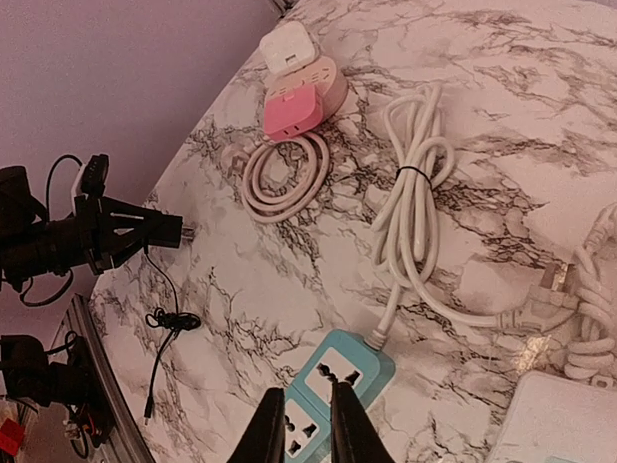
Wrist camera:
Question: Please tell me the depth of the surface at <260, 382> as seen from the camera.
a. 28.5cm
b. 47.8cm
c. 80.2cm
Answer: a.

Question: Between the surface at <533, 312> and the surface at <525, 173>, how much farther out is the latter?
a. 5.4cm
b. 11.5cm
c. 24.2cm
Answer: a.

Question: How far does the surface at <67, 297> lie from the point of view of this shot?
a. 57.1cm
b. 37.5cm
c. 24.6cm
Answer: a.

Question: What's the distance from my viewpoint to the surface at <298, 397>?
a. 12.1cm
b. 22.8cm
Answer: b.

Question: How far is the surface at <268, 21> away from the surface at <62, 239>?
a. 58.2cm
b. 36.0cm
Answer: a.

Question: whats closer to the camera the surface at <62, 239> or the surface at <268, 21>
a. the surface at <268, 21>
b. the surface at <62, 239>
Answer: b.

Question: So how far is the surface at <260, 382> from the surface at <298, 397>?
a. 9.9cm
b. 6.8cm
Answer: b.

